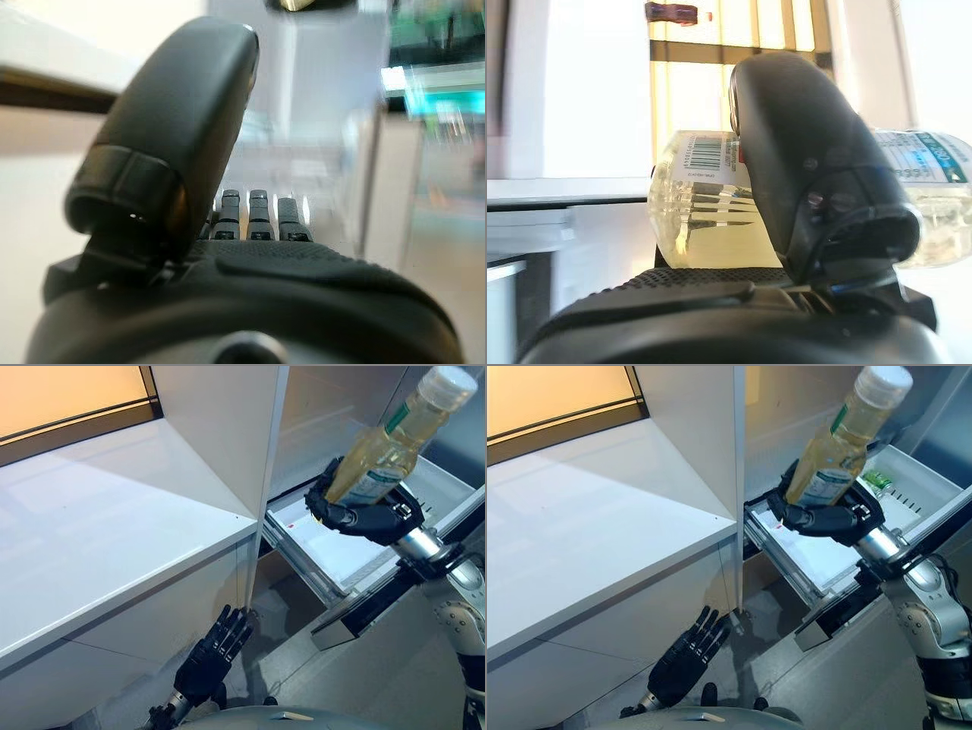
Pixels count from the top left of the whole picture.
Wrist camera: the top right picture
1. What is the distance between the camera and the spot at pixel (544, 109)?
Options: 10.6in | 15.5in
10.6in
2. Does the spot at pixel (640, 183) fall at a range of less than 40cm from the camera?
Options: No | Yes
Yes
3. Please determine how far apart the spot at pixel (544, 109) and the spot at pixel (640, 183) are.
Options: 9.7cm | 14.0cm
14.0cm
